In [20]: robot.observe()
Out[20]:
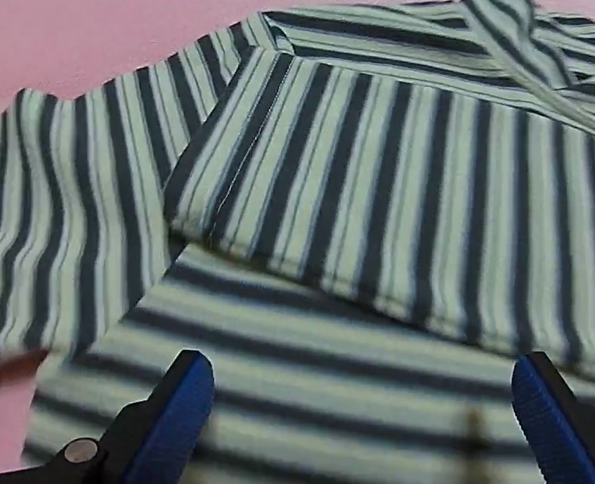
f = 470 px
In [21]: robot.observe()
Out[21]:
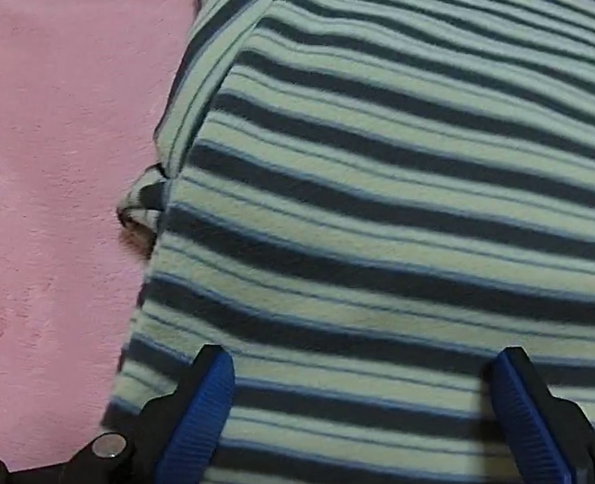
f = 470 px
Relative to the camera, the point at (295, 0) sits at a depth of 16 centimetres.
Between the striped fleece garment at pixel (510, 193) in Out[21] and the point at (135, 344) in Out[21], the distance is 12 centimetres.
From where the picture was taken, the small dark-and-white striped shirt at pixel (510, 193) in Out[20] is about 18 centimetres away.
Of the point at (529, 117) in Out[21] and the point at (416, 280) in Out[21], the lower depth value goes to the point at (416, 280) in Out[21].
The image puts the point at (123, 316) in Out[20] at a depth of 16 centimetres.
